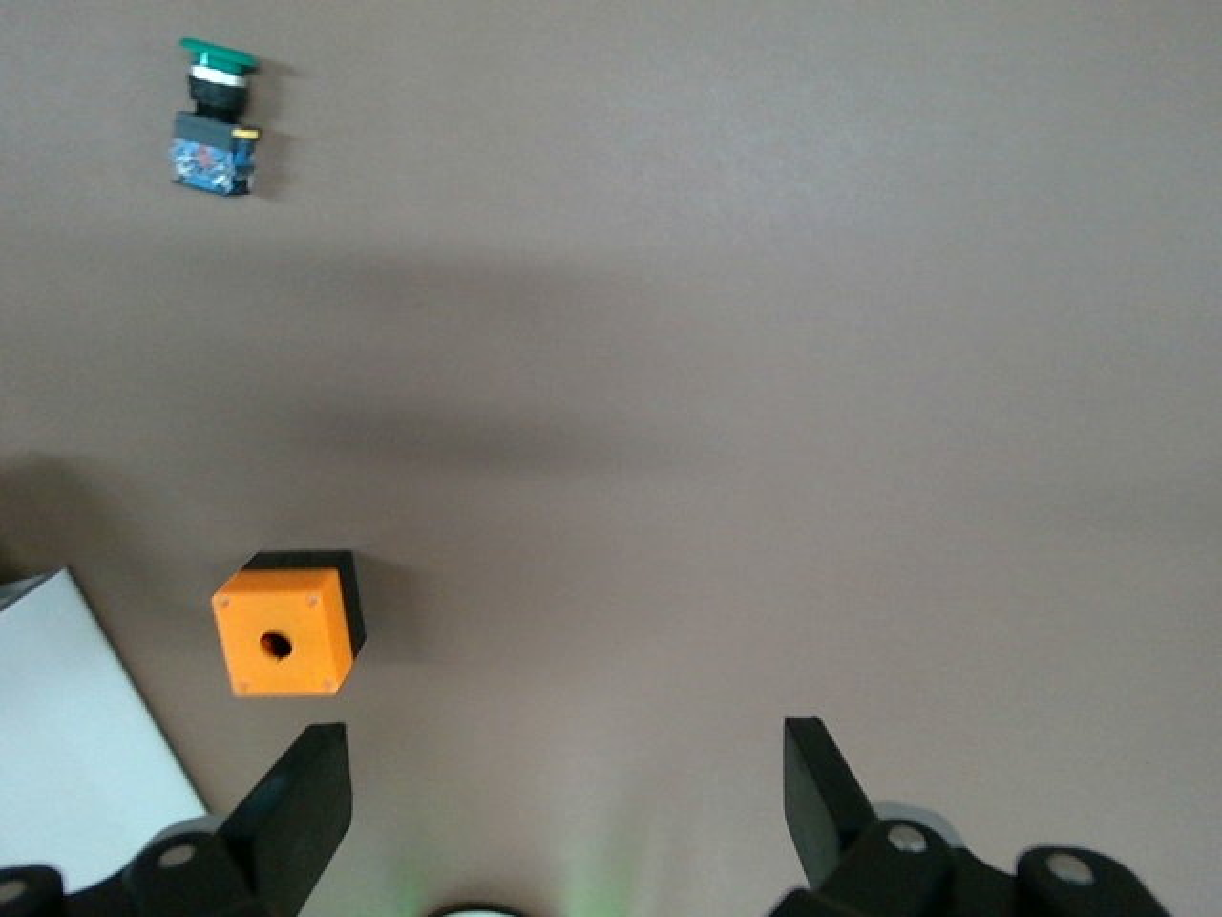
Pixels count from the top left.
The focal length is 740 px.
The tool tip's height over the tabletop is 34.5 centimetres.
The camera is 47.9 centimetres above the tabletop.
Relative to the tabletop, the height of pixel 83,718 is 5.8 centimetres.
